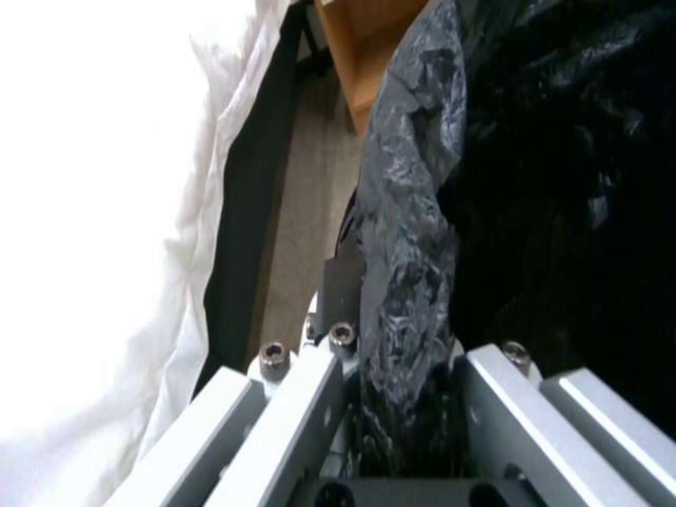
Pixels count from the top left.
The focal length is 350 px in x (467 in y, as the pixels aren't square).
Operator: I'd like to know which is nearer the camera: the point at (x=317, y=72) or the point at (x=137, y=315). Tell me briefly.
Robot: The point at (x=137, y=315) is the nearer one.
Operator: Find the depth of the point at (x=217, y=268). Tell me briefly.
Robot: That's 45.0cm.
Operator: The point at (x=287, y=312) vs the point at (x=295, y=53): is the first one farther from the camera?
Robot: No
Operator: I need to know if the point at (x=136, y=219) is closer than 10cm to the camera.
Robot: No
